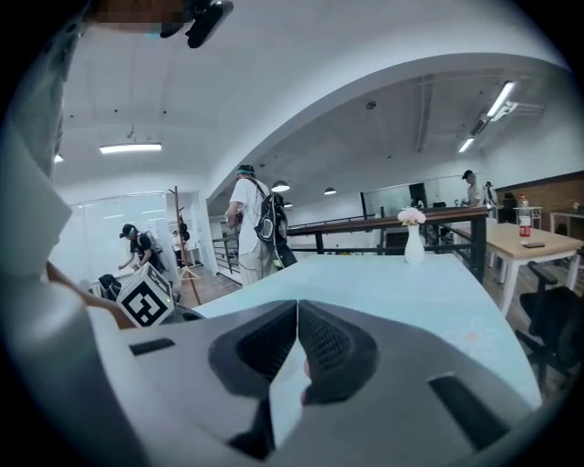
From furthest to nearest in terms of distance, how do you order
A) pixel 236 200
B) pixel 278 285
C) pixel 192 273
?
pixel 192 273 → pixel 236 200 → pixel 278 285

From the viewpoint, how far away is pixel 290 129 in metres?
1.341

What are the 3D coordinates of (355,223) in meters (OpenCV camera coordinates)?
(0.447, -0.069, 1.022)

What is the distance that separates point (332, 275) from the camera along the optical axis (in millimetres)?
679

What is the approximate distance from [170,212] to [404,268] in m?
4.407

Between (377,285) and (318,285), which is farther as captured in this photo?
(318,285)

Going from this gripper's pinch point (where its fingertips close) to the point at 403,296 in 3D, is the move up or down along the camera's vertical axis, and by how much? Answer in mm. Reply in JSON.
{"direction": "down", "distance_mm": 162}

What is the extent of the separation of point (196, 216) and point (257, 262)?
3605mm

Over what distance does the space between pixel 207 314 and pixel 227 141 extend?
9.448 ft

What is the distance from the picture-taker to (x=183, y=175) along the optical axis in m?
2.758

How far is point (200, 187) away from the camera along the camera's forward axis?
311.2 cm

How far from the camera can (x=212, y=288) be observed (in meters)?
2.415

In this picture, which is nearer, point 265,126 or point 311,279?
point 311,279

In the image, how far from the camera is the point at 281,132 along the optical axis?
1382 millimetres

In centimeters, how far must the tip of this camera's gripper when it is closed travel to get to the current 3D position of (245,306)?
50.2

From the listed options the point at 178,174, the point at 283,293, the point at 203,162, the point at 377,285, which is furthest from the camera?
the point at 203,162

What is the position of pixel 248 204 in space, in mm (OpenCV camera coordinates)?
(-387, -222, 1044)

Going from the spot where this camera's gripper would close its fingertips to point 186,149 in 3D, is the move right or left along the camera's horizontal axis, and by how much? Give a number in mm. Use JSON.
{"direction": "left", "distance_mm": 2739}

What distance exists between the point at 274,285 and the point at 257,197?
0.728 meters

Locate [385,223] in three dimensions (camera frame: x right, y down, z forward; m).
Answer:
(0.606, -0.061, 0.860)

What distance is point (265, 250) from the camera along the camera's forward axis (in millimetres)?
1070

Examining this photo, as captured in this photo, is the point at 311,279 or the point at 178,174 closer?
the point at 311,279

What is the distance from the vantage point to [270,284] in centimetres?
69.5

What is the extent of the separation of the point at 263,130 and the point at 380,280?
1933mm

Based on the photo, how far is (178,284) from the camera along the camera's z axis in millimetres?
2514

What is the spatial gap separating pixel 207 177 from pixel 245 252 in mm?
3385

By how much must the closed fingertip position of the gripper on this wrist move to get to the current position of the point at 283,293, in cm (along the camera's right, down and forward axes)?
(-5.6, 21.4, 47.1)
